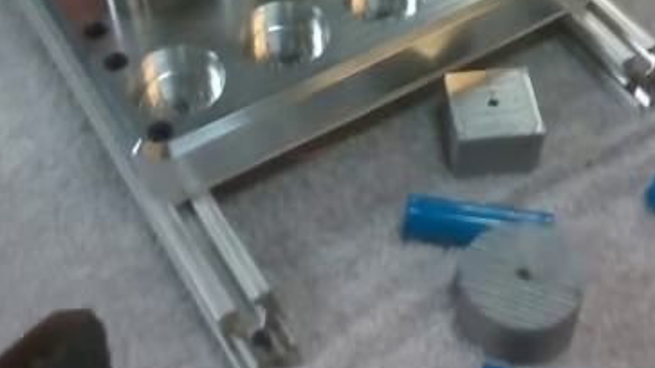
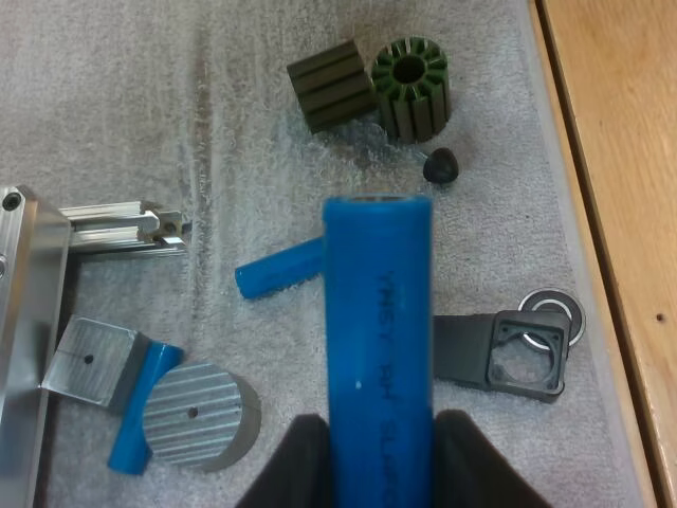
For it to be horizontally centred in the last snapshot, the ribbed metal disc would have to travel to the right.
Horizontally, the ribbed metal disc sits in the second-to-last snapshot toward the right.
